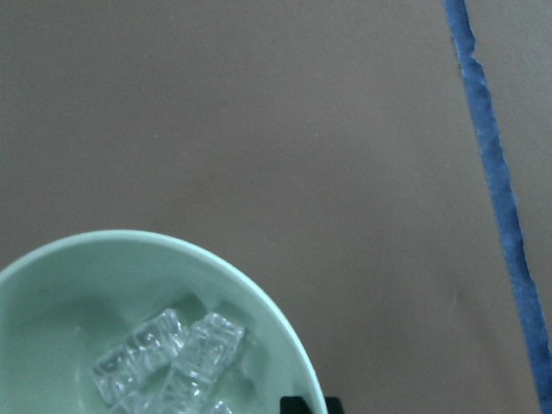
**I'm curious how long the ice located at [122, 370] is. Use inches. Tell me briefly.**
Around 1.7 in long.

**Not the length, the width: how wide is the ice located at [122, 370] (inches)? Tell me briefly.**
Something like 0.7 in.

